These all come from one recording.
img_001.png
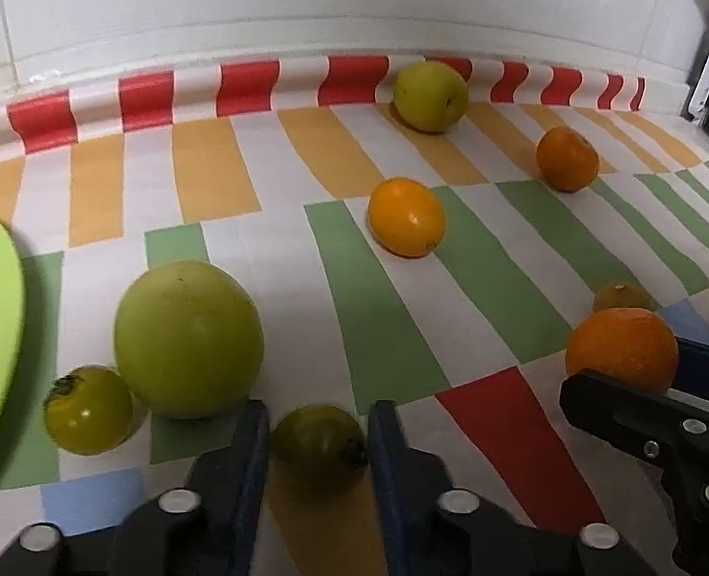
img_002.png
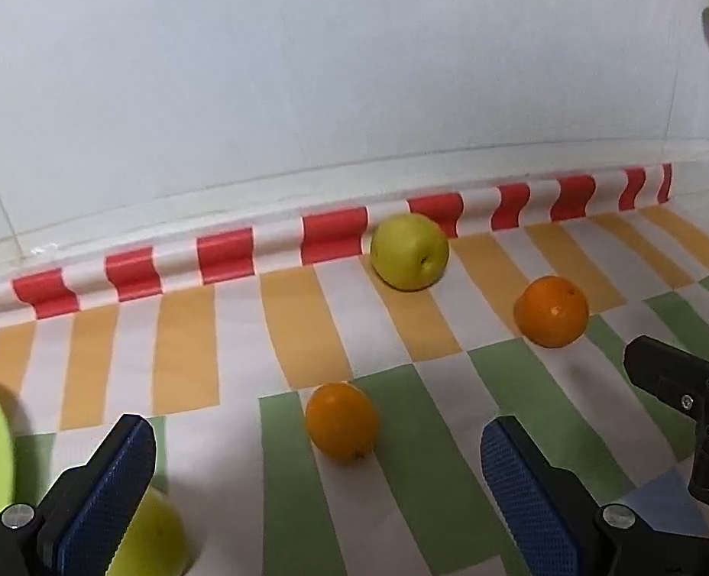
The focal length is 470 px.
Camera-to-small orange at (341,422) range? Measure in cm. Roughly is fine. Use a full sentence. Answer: Judging by eye, the small orange at (341,422) is 20 cm from the camera.
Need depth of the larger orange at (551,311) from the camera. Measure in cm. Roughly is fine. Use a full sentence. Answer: The camera sees the larger orange at (551,311) at a depth of 25 cm.
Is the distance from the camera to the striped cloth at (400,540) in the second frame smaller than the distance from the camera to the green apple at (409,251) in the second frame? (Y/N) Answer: Y
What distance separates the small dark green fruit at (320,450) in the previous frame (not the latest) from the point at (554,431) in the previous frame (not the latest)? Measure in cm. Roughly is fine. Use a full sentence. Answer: The Euclidean distance from the small dark green fruit at (320,450) in the previous frame (not the latest) to the point at (554,431) in the previous frame (not the latest) measures 10 cm.
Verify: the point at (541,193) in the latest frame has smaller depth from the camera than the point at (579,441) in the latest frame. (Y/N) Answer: N
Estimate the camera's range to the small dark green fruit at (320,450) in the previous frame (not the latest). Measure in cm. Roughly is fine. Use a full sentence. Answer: The camera sees the small dark green fruit at (320,450) in the previous frame (not the latest) at a depth of 11 cm.
